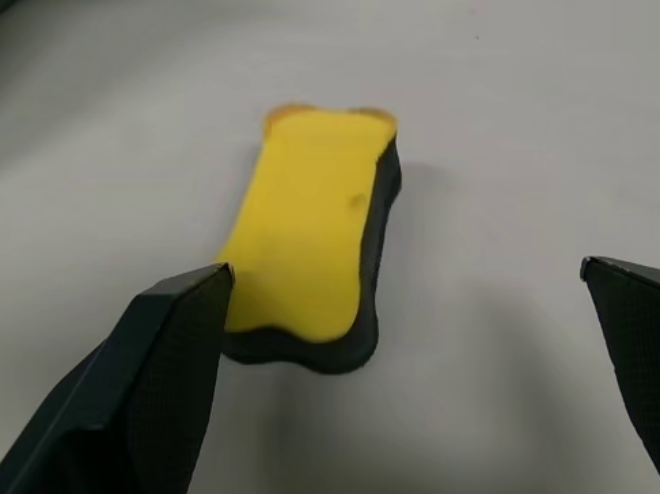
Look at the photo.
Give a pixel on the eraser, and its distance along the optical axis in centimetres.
x=313, y=236, 12 centimeters
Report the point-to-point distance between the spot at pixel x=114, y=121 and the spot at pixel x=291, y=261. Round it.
roughly 10 centimeters
